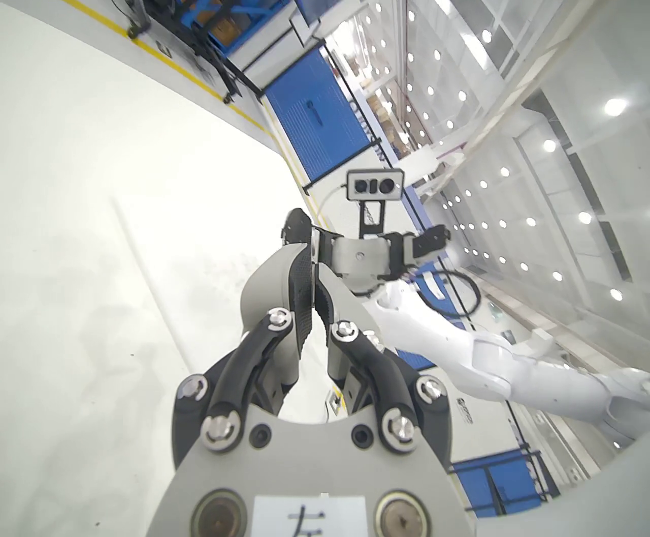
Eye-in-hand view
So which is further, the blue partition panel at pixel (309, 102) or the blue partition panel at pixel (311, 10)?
the blue partition panel at pixel (309, 102)
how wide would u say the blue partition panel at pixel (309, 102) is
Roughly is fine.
approximately 866 mm
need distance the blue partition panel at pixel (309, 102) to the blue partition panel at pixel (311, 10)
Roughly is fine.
approximately 1077 mm
